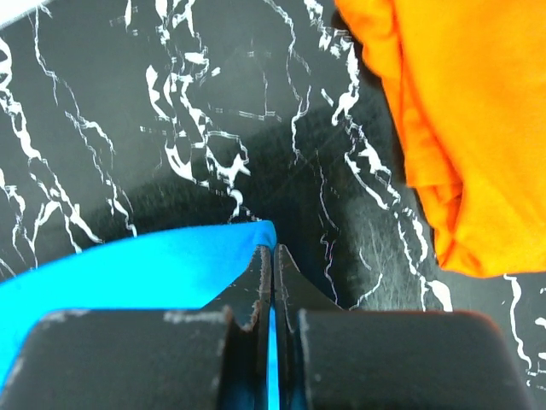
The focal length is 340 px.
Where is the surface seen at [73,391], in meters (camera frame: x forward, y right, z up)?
(0.030, -0.018, -0.016)

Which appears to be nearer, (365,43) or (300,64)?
(365,43)

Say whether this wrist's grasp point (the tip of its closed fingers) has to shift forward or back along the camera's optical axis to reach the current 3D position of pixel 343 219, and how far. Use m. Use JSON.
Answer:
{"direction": "forward", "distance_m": 0.069}

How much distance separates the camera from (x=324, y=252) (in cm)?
22.2

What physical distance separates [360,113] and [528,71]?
0.286ft

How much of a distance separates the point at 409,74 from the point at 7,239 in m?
0.299

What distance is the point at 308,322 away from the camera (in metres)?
0.035

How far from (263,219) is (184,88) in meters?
0.101

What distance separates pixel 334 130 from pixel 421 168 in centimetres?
5.8

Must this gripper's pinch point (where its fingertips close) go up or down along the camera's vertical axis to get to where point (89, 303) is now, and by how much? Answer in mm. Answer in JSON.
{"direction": "down", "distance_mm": 47}

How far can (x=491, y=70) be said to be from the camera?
17.1cm

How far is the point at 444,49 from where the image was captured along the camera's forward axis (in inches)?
6.80

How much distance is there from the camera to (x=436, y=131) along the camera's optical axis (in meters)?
0.175

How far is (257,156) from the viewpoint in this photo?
22.0 cm

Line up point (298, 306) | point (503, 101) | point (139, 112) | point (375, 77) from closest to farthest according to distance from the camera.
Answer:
1. point (298, 306)
2. point (503, 101)
3. point (375, 77)
4. point (139, 112)

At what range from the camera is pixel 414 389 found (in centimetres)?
2.9

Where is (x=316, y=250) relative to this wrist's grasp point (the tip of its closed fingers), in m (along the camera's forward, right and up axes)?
(0.073, 0.029, -0.008)

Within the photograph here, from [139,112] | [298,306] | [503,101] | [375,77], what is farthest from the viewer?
[139,112]

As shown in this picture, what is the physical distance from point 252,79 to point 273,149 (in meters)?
0.047

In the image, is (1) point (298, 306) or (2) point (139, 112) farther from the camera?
(2) point (139, 112)

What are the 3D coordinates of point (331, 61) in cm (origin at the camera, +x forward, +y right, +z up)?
(20.8, 3.4, 9.2)

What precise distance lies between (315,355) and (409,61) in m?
0.181

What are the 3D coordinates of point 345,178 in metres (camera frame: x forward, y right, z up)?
(0.215, 0.045, 0.020)

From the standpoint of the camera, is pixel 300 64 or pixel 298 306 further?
pixel 300 64

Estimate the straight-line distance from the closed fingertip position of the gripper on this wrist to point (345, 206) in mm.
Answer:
85

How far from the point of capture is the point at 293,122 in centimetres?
21.5

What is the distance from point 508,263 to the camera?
18.9 centimetres
